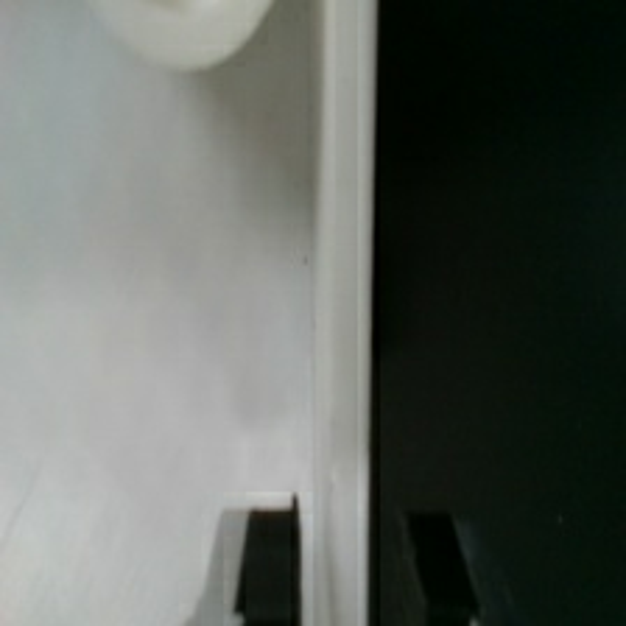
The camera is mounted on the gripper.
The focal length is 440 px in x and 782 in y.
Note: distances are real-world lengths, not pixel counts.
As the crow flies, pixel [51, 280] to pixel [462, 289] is 9.4 cm.
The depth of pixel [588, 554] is 12.5 cm.
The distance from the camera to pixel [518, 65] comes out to 9.4 cm.
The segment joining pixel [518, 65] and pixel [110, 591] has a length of 12.2 cm.
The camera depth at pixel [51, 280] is 10.0 cm.
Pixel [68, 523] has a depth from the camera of 11.2 cm.
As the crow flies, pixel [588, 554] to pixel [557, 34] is 8.2 cm.
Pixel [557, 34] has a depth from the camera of 9.4 cm.
